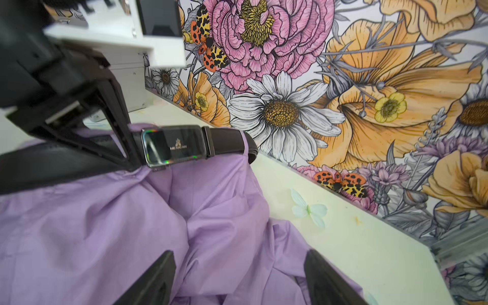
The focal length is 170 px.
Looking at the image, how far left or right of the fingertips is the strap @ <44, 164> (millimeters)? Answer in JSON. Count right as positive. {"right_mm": -163}
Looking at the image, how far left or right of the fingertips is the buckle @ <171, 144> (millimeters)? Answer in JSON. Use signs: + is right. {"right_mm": -76}
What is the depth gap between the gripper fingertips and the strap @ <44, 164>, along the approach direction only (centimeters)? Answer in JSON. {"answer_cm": 6.1}
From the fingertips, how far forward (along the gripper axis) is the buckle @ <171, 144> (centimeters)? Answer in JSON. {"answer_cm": 11.2}
